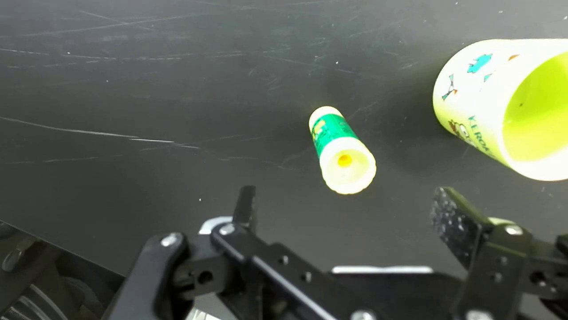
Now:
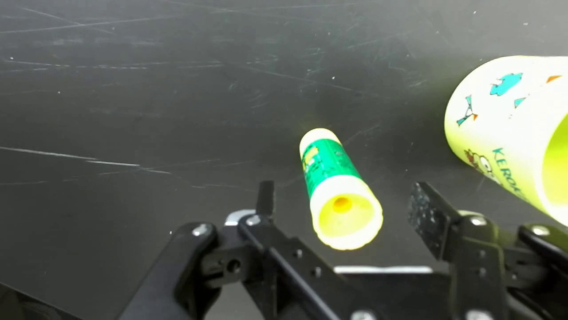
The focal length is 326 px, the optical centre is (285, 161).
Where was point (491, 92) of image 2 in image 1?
[468, 70]
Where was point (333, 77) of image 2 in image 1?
[336, 62]
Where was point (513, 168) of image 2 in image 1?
[482, 131]
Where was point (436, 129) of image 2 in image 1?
[426, 104]
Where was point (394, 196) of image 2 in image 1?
[391, 164]
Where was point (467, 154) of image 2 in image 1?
[451, 123]
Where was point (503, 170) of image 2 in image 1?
[476, 134]
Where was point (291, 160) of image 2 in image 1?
[302, 135]
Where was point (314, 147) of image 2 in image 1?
[322, 120]
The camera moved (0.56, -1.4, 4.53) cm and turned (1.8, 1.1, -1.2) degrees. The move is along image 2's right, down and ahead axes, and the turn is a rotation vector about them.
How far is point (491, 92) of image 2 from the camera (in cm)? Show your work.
In image 1: (468, 70)
Lens distortion: small
Without the rotation = (468, 70) rotated by (-1.8, -1.1, 1.2) degrees = (460, 86)
Shift in x = 460 - 491 = -31 px
Pixels from centre = 460 - 285 = 175 px
Depth = (focal length * move right - pixels from centre * move ahead) / shift = (326 * 0.56 - 175 * 4.53) / (-31) = (182.56 - 792.75) / (-31) = -610.19 / (-31) = 19.7 cm
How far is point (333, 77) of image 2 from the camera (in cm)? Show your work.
In image 1: (336, 62)
Lens distortion: small
Without the rotation = (336, 62) rotated by (-1.8, -1.1, 1.2) degrees = (331, 74)
Shift in y = 74 - 77 = -3 px, too small to triangulate
Depth by eye: about 23.4 cm
